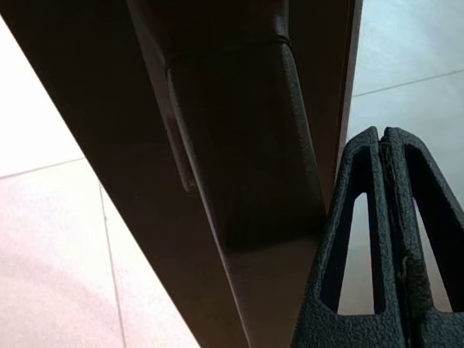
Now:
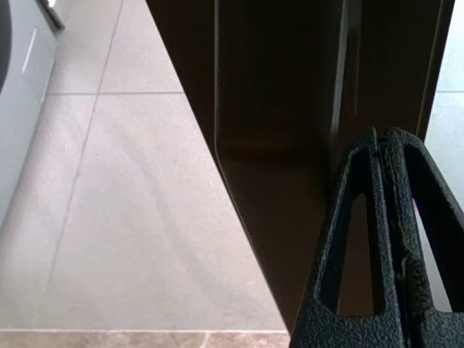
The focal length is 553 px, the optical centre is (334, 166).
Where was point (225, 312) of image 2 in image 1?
out of view
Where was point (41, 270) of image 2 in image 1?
out of view
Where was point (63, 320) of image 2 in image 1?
out of view
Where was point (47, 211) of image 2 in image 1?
out of view
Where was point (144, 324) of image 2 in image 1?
out of view
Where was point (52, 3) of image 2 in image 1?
out of view
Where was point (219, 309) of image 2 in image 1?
out of view
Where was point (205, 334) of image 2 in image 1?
out of view
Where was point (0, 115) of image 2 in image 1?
out of view
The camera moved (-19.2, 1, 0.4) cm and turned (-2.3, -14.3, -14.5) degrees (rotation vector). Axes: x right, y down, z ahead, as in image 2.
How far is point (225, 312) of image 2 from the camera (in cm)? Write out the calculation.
Same point in image 1: out of view, so can't triangulate
Estimated depth: about 115.9 cm
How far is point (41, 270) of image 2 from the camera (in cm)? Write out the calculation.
Same point in image 1: out of view, so can't triangulate
Estimated depth: about 120.4 cm
